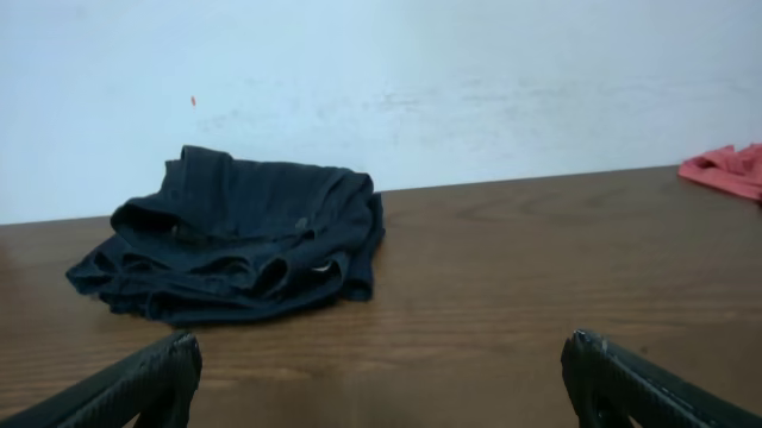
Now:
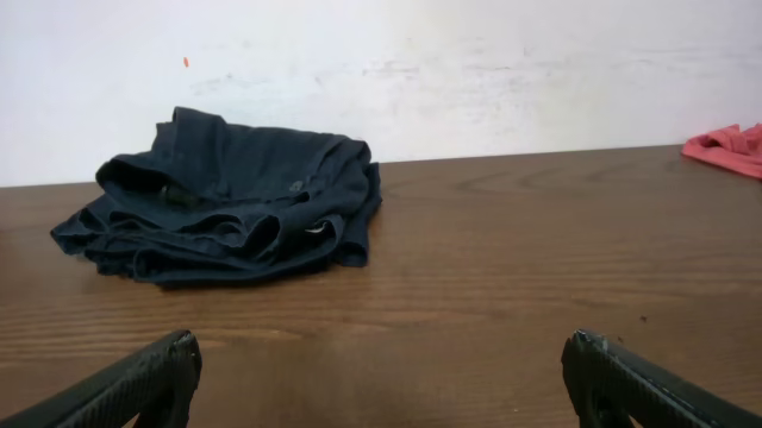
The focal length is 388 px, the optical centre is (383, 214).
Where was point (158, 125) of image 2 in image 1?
[167, 163]
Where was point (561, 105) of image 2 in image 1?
[558, 131]
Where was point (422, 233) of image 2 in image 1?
[425, 264]
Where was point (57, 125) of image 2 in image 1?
[70, 163]
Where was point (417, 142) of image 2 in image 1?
[418, 170]
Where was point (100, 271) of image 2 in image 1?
[113, 310]
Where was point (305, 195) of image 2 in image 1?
[310, 233]
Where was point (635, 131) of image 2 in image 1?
[632, 153]
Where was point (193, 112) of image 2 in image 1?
[201, 150]
